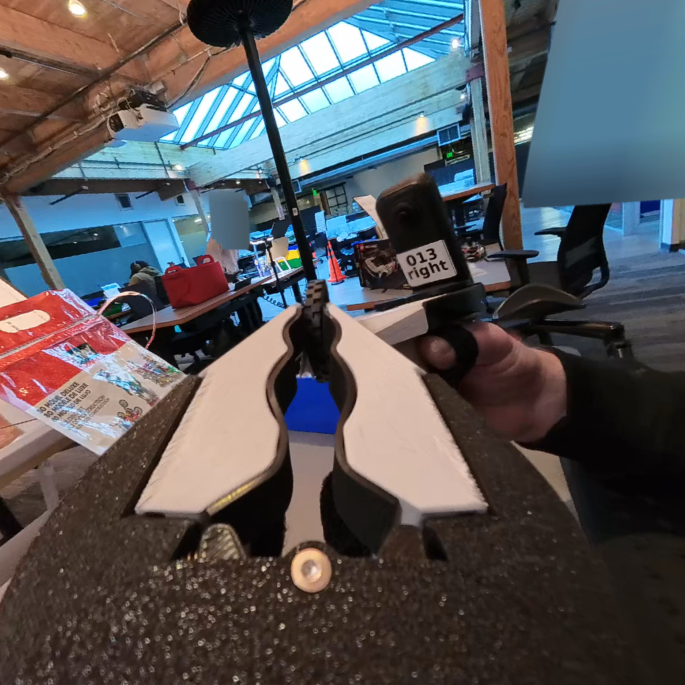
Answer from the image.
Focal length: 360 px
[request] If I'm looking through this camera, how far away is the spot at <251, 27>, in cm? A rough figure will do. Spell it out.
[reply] one hundred thirty-five centimetres
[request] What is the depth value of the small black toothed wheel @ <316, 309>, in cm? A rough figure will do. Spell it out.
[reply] thirteen centimetres
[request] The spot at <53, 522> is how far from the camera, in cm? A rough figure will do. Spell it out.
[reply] six centimetres
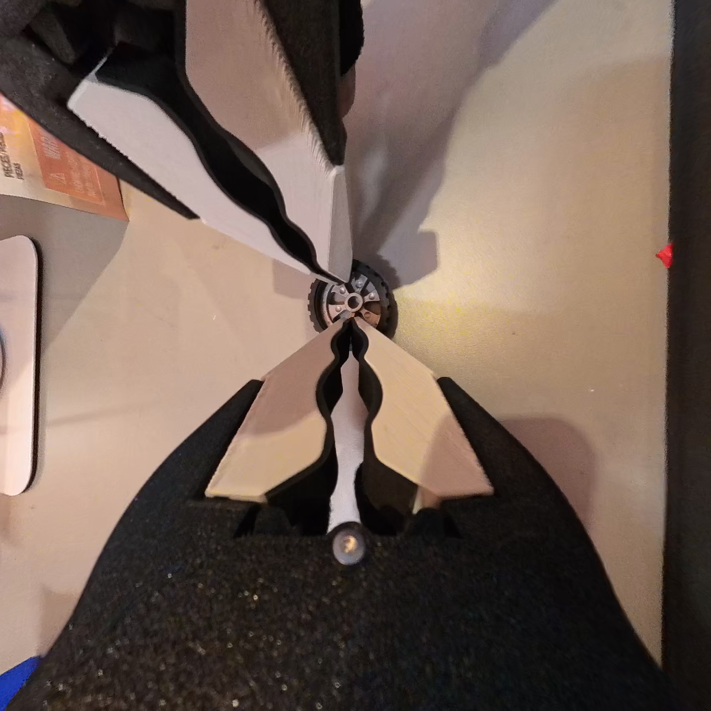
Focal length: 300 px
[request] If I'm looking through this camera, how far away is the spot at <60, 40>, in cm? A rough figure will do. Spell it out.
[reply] six centimetres
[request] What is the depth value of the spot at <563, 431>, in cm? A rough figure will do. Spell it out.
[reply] twelve centimetres
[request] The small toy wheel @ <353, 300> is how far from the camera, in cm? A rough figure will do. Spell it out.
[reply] fifteen centimetres
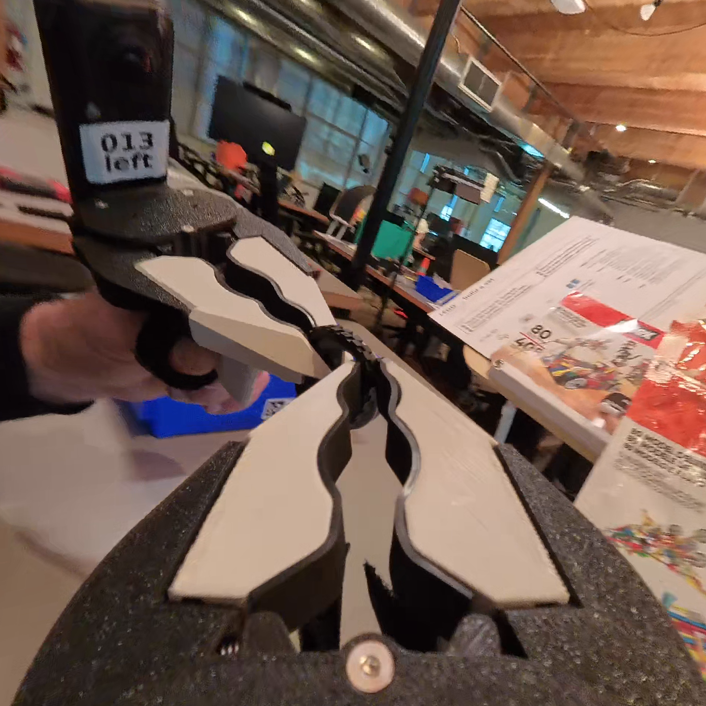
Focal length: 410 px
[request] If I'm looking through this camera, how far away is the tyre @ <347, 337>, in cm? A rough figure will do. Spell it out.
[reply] sixteen centimetres
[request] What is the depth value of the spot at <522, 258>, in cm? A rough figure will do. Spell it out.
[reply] sixty centimetres
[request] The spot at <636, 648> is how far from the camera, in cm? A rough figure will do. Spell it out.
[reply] five centimetres
